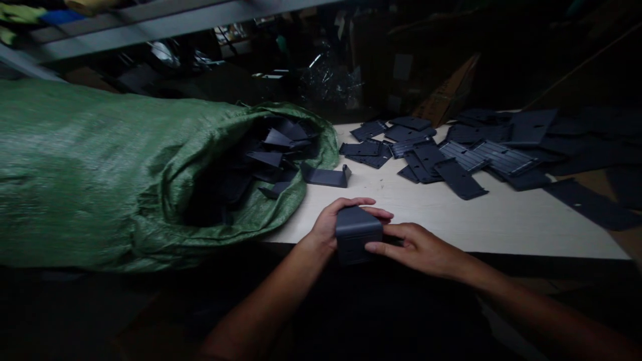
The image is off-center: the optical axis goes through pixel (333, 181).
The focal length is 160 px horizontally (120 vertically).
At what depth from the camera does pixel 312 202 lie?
46.7 centimetres

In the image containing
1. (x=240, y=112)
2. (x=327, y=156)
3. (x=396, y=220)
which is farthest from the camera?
(x=327, y=156)

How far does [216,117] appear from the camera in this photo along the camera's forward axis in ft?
1.324

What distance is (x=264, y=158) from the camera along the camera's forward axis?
426 mm

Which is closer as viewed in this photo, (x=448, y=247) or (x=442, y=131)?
(x=448, y=247)

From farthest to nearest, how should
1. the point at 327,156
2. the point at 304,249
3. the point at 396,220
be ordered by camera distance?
the point at 327,156 > the point at 396,220 > the point at 304,249

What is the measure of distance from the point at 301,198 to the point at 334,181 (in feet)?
0.396

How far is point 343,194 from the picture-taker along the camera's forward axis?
0.474 meters

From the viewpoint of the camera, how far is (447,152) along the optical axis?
1.556 ft

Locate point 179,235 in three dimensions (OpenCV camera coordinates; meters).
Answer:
(-0.273, 0.127, 0.281)

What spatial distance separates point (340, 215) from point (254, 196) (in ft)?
1.167

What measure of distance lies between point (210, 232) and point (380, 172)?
0.458m

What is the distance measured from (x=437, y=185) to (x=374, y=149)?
0.241m

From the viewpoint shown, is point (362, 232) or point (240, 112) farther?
point (240, 112)

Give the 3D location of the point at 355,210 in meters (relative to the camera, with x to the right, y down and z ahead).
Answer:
(0.039, 0.069, 0.284)

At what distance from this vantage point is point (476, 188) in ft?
1.348

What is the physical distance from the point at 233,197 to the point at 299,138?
30.2 cm

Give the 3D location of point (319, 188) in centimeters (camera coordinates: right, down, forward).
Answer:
(-4.6, 3.1, 49.3)

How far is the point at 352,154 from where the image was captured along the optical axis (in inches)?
21.67

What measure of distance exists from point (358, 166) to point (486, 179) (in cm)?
34.3

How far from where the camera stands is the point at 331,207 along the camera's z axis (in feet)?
0.906

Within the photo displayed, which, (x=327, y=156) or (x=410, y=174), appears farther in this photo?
(x=327, y=156)

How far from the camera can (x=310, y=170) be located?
0.500 meters
